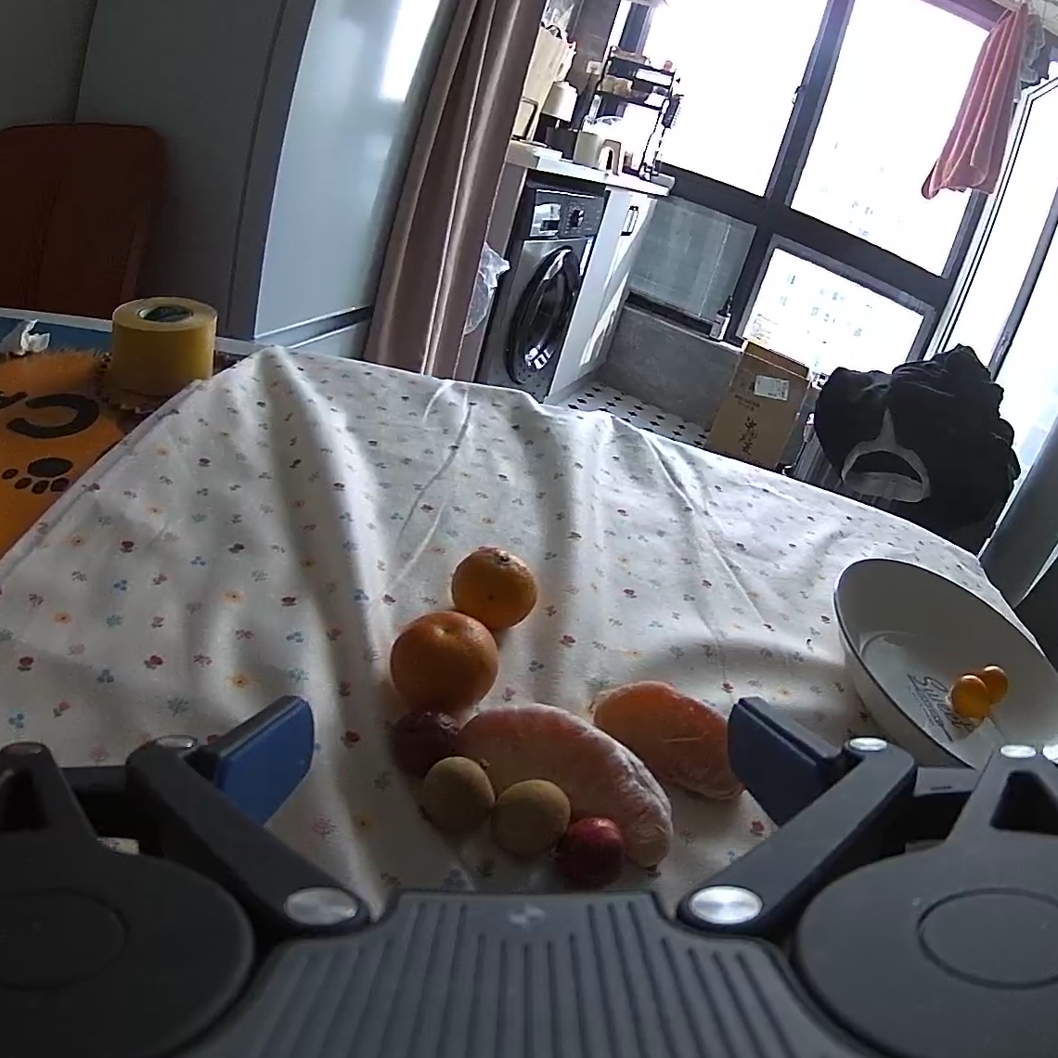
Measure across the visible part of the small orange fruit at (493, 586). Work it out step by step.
Actual size ≈ 3.9 cm
Endpoints: (458, 566), (532, 609)
Apparent size = √((532 − 458)² + (609 − 566)²) = 86 px
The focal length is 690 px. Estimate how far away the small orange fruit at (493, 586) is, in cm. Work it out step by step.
Distance = focal length × actual size ÷ apparent size = 690 × 3.9 ÷ 86 = 31.3 cm
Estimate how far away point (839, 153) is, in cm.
224.6
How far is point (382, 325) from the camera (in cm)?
121.0
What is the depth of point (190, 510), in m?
0.333
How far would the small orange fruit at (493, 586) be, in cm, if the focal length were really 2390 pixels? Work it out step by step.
Distance = focal length × actual size ÷ apparent size = 2390 × 3.9 ÷ 86 = 108.4 cm
